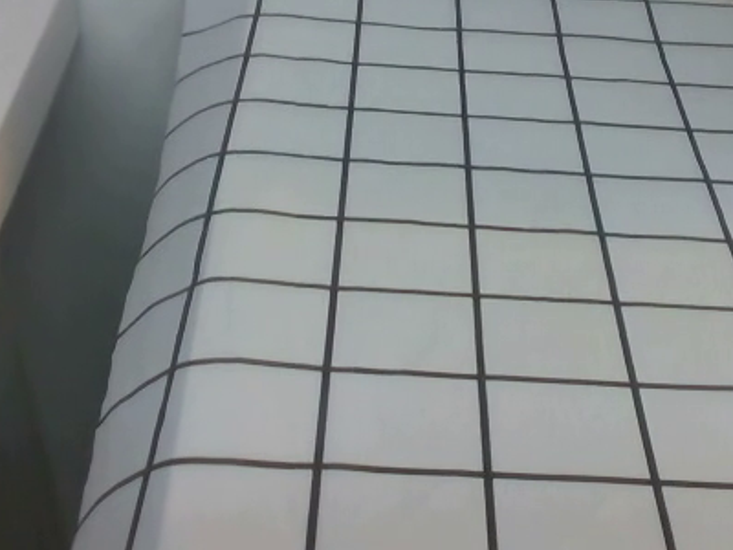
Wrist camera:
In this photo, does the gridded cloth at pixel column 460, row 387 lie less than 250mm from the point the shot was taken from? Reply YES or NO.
NO.
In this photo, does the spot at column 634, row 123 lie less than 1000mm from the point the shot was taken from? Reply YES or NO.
YES.
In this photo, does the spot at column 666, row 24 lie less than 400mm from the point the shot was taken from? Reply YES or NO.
NO.
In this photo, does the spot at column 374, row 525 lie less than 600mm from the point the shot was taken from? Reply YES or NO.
YES.
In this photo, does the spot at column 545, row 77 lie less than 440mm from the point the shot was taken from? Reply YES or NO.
NO.
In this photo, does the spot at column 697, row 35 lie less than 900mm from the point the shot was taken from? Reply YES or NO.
YES.
